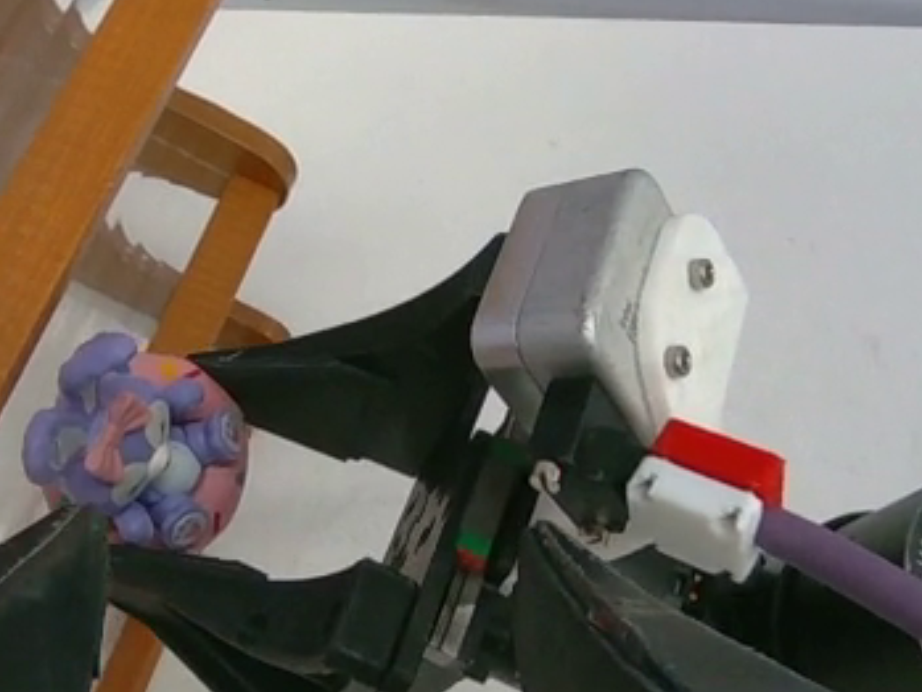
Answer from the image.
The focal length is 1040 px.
Input: How far is the fingertip position from the small purple bear toy? (Unit: millimetres) Digits only.
Output: 135
